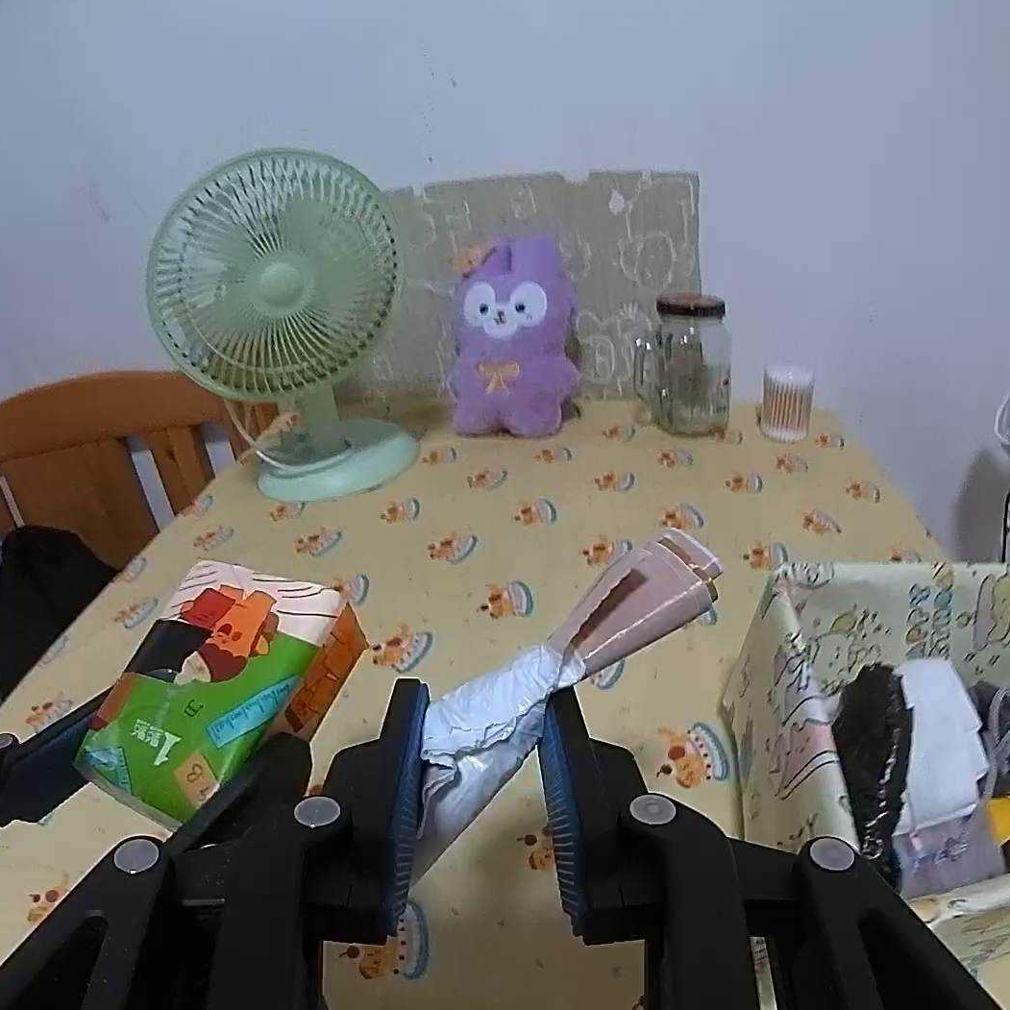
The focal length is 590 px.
Q: Would carrying the yellow printed fabric storage box at pixel (834,601) to the purple plush toy move it farther from the camera or closer to the camera?
A: farther
Q: Take the purple plush toy as the reference point: in the frame, is the yellow printed fabric storage box at pixel (834,601) up or down from it?
A: down
Q: Is the purple plush toy too wide to go between the gripper's fingers at their full opening of 9.3 cm?
A: yep
Q: left or right: which way does the yellow printed fabric storage box at pixel (834,601) go to reach the purple plush toy?
A: left
